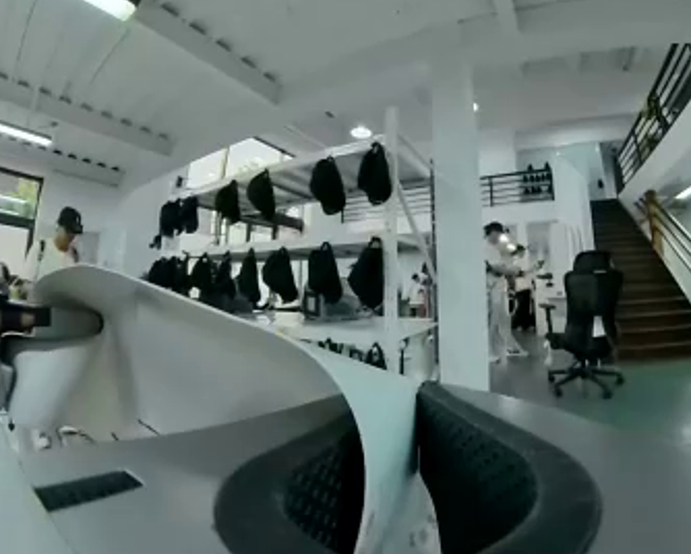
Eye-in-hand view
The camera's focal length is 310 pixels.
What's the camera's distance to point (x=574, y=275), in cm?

188.8 cm from the camera.

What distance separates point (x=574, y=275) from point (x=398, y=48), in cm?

approx 206.6 cm

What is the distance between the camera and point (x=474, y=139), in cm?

Around 151.9 cm.

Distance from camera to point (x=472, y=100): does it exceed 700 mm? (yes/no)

Yes.

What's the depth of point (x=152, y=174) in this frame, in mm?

Point (x=152, y=174) sits about 3980 mm away.

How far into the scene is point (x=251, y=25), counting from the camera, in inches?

About 67.3 in from the camera.

